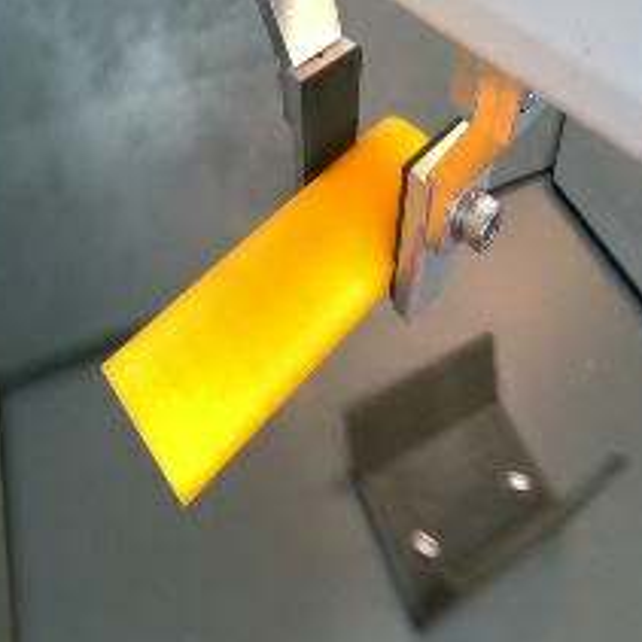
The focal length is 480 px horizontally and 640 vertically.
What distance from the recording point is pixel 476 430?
33.3 cm

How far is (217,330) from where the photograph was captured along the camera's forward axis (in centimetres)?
11.9

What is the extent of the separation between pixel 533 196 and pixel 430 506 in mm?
280

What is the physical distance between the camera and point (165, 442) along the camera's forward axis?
0.356ft

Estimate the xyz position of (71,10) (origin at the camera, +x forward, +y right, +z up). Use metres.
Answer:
(0.325, -0.166, 0.155)

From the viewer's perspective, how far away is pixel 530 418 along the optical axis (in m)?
0.348

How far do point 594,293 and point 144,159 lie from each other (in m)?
0.380

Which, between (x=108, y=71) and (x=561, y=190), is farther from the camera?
(x=561, y=190)

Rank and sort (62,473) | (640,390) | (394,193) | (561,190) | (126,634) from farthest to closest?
(561,190), (640,390), (62,473), (126,634), (394,193)

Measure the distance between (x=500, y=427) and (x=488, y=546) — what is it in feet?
0.222

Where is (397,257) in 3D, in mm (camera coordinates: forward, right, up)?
(132, 21, 13)

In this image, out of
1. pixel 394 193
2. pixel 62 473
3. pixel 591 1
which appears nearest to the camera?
pixel 591 1

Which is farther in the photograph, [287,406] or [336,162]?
[287,406]

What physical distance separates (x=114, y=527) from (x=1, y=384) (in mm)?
116

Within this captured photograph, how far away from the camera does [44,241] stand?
1.077ft

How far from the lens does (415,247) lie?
0.398ft

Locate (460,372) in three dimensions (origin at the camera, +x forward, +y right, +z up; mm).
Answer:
(328, 98, -27)

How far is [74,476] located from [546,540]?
0.309m

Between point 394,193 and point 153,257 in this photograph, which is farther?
point 153,257

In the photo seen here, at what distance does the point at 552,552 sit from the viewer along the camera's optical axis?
0.993 feet

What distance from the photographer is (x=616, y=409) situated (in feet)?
1.171

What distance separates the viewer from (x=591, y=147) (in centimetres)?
45.2

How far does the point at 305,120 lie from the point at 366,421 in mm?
194
